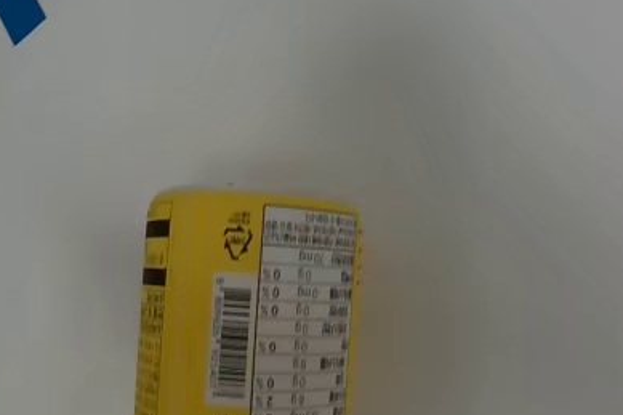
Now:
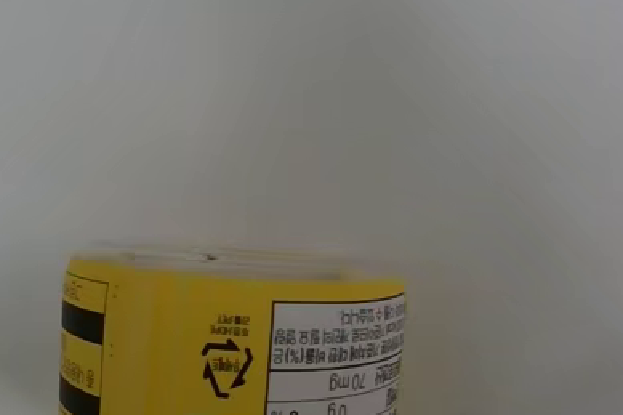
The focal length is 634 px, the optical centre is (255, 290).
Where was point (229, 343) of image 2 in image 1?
[239, 228]
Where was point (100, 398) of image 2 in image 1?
[166, 268]
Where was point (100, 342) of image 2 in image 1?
[167, 235]
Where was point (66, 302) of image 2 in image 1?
[148, 221]
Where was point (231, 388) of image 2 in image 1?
[240, 254]
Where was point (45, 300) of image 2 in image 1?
[133, 257]
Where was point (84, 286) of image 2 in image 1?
[159, 207]
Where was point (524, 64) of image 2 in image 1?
[452, 82]
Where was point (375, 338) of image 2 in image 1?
[330, 234]
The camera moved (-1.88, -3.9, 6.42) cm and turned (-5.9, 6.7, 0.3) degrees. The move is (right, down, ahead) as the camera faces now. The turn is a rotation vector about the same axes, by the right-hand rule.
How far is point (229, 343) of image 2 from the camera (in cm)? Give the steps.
Match in image 1: (239, 228)
Lens distortion: small
With the camera's turn undone = (239, 228) rotated by (5.9, -6.7, -0.3) degrees = (163, 160)
Shift in y = 160 - 343 = -183 px
Pixels from centre = 160 - 290 = -130 px
Depth = (focal length * move down - pixels from centre * move ahead) / shift = (634 * (-3.9) - (-130) * 6.42) / (-183) = (-2472.6 - (-834.6)) / (-183) = -1638 / (-183) = 9.0 cm
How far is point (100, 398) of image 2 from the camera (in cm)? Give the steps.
Match in image 1: (166, 268)
Lens distortion: small
With the camera's turn undone = (166, 268) rotated by (5.9, -6.7, -0.3) degrees = (87, 201)
Shift in y = 201 - 398 = -197 px
Pixels from centre = 201 - 290 = -89 px
Depth = (focal length * move down - pixels from centre * move ahead) / shift = (634 * (-3.9) - (-89) * 6.42) / (-197) = (-2472.6 - (-571.38)) / (-197) = -1901.22 / (-197) = 9.7 cm
